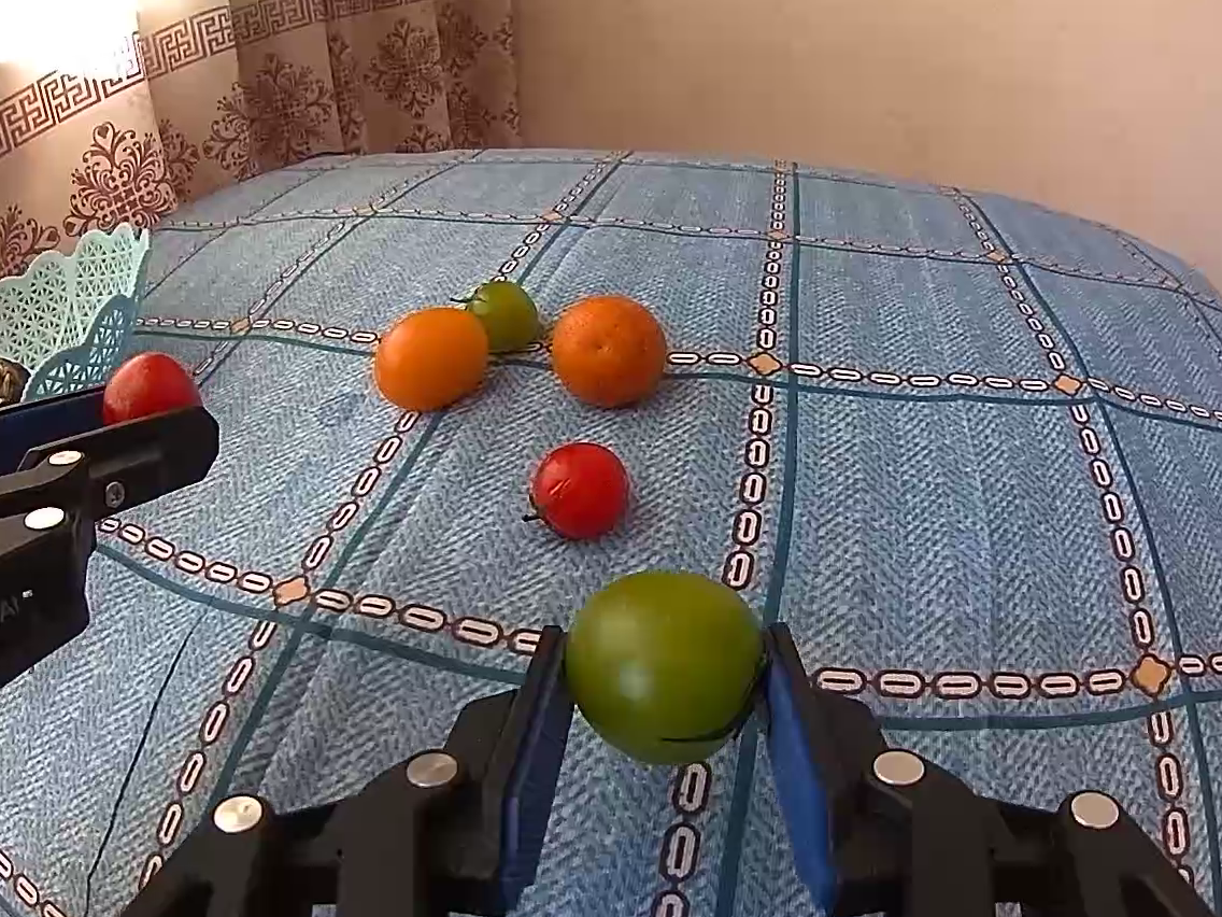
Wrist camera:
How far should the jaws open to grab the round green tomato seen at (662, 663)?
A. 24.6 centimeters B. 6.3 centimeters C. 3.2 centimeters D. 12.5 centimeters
C
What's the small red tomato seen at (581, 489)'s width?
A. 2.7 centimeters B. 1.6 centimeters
A
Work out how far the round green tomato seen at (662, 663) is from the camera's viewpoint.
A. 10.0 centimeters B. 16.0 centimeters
A
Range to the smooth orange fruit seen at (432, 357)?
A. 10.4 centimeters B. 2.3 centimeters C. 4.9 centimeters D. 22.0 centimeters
D
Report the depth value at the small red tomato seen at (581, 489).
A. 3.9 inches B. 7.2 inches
B
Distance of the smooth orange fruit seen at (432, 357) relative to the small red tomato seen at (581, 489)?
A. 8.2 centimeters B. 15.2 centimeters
A
